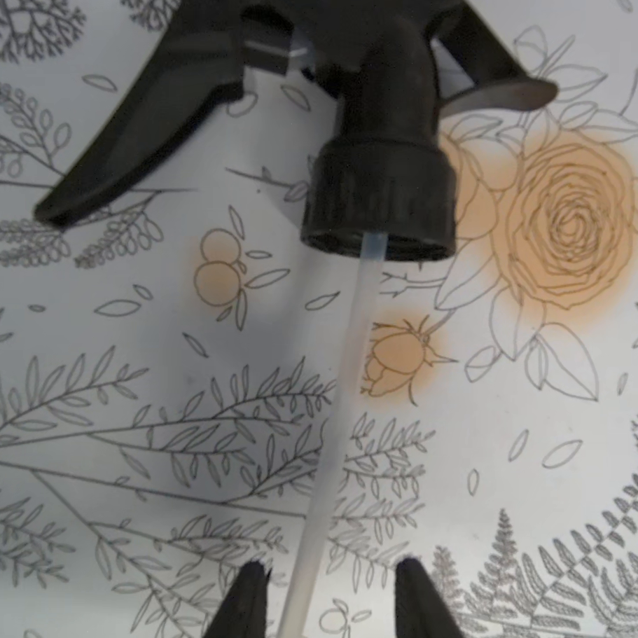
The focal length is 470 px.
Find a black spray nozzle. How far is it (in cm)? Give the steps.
Pixel: (379, 187)
Edges: (378, 39), (378, 234)
Apparent span = 234 − 39 = 195 px
True span ≈ 3.6 cm
Distance = focal length × true span / apparent span = 470 × 3.6 / 195 = 8.7 cm
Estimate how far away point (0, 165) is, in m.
0.096
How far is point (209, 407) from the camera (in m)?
0.109
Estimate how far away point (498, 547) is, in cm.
12.7
